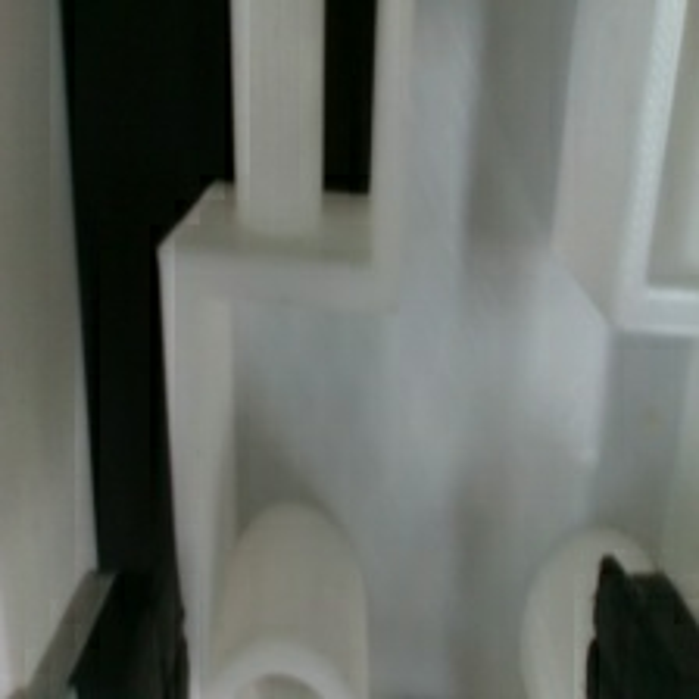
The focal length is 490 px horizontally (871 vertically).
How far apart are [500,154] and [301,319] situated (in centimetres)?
4.3

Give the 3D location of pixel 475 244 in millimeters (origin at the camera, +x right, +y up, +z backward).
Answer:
(24, 11, -98)

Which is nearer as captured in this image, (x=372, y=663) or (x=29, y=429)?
(x=29, y=429)

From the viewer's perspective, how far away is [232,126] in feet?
0.31

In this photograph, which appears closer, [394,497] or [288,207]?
[288,207]

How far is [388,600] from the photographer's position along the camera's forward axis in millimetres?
115

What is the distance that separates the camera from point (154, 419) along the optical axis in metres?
0.11

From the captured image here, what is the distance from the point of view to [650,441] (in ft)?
0.35

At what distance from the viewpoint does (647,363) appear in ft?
0.34

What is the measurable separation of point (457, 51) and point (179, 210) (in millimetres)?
56

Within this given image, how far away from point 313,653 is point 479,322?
49 millimetres

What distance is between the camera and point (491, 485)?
108 millimetres

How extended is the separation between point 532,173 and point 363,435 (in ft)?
0.15

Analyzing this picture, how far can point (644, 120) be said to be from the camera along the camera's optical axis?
0.07m

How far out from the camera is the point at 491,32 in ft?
0.30

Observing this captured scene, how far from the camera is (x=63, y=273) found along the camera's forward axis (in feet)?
0.32

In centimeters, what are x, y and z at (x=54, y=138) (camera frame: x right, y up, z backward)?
(-5.8, 2.2, -9.5)

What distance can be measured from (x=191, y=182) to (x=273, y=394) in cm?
2.9

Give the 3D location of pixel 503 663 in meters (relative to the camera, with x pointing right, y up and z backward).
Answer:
(0.035, -0.043, -0.117)

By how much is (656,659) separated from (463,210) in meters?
0.05
